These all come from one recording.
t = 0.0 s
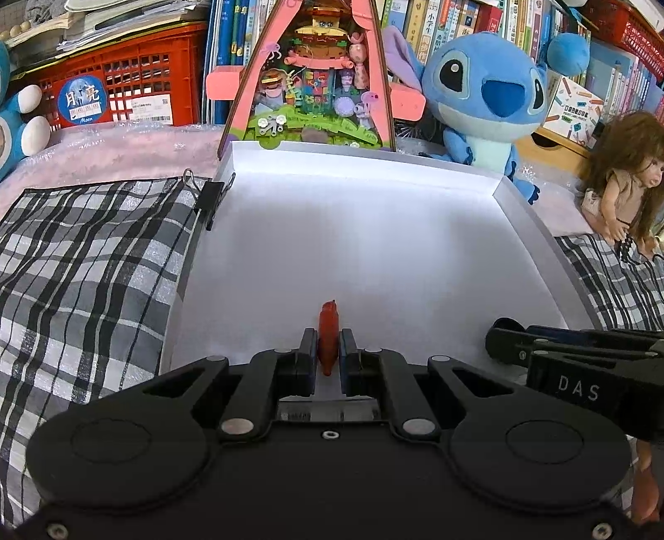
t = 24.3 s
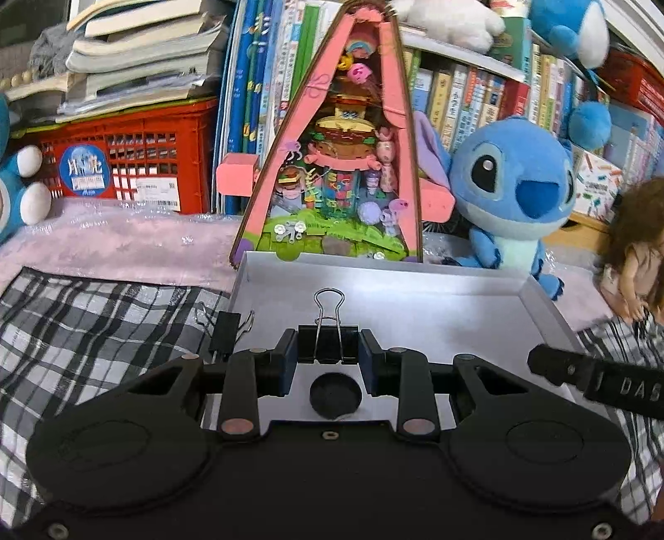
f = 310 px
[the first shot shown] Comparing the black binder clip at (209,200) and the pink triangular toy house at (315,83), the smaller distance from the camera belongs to the black binder clip.
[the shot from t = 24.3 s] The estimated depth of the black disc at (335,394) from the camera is 7.3 inches.
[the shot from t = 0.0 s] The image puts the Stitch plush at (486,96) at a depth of 9.3 inches.
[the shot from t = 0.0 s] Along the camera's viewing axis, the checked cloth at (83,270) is 6.7 inches out.
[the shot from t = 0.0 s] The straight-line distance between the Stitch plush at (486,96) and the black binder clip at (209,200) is 10.2 inches.
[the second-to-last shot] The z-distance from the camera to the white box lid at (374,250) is 9.0 inches.
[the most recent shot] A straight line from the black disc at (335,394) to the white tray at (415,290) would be 5.2 inches long.
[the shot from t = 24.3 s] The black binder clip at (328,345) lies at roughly 5.6 inches from the camera.
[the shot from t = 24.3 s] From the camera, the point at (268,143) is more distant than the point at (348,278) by 1.8 inches.
